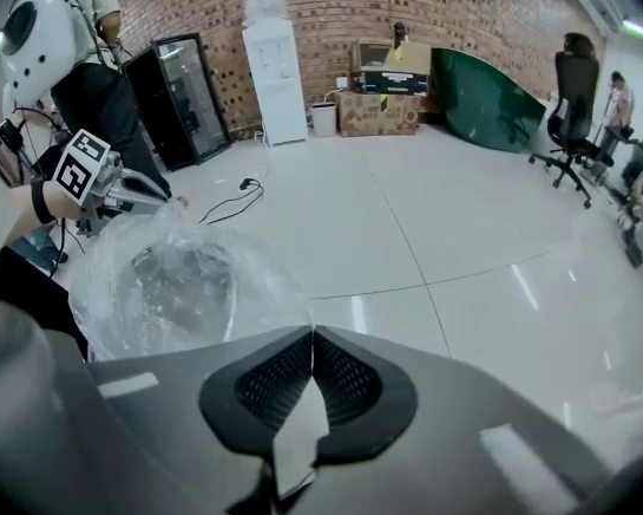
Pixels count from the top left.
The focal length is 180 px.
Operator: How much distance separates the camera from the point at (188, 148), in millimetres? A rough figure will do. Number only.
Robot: 1088
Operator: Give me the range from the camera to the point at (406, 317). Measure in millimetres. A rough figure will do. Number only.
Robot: 411
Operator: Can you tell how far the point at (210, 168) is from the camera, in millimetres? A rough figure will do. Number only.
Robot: 1093
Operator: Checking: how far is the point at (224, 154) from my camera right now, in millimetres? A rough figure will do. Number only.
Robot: 1247
